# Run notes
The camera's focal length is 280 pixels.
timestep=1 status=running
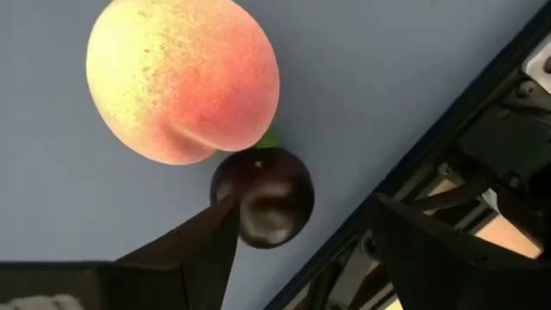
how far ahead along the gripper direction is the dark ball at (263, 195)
Roughly 2.8 centimeters.
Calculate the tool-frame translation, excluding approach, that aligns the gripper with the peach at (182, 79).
Left by 4.2 centimeters, up by 4.7 centimeters.
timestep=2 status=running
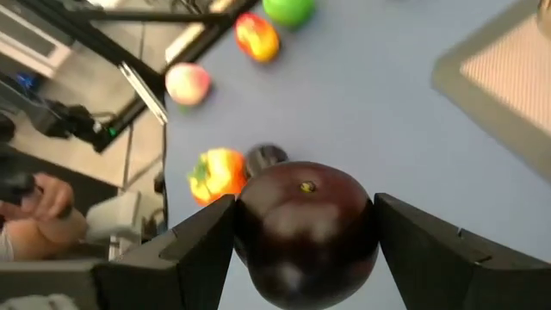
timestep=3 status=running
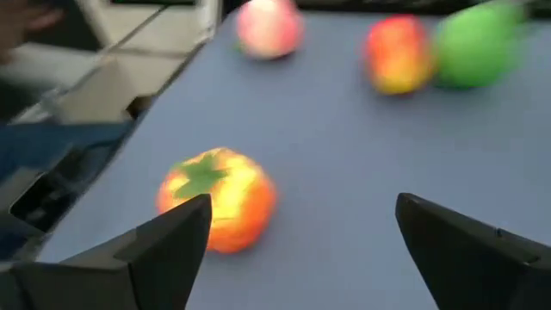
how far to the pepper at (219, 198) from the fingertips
Roughly 8.8 centimeters.
